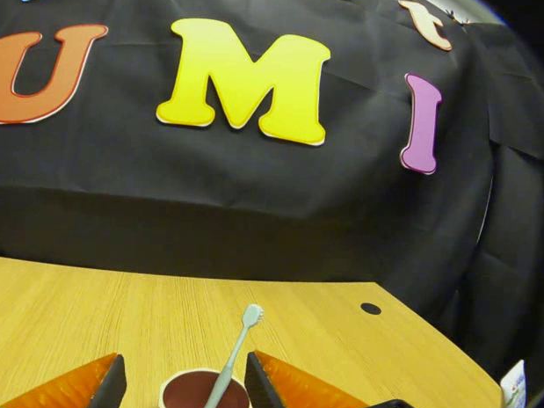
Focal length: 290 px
What distance is there between the surface at (85,165) and the surface at (366,338)? I need it in mm. A rough figure will do.
=> about 603 mm
Please tell me whether the surface at (388,155) or the surface at (366,338) is farther from the camera.
=> the surface at (388,155)
So how far is the surface at (383,341) from the surface at (132,182)? I need it in mm. A rough figure will do.
=> about 549 mm
How far does the surface at (235,171) sit from the surface at (255,108)? I need it in mm. A rough figure will do.
=> about 142 mm
Can you tell how far the surface at (383,341) is from the camera? I need it in mm. A rough figure will do.
=> about 418 mm
How far does the camera sit from the surface at (255,108)? I need it in mm. A rough figure will do.
=> about 506 mm
